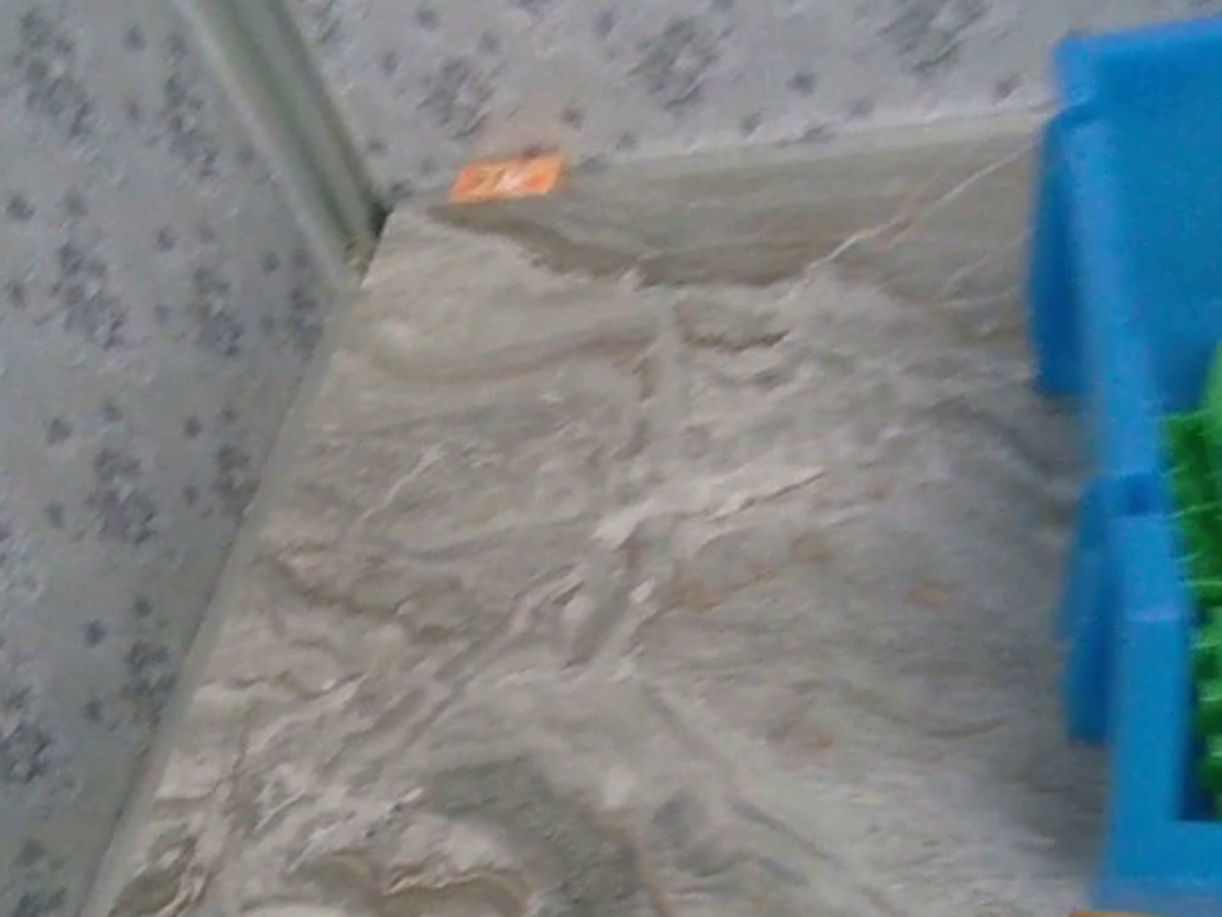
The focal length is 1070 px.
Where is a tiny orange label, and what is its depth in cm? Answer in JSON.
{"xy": [501, 177], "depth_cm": 56.7}
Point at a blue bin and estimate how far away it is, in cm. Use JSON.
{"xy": [1193, 150], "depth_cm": 31.9}
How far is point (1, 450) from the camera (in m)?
0.407
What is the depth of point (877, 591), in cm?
36.0
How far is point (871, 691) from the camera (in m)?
0.341
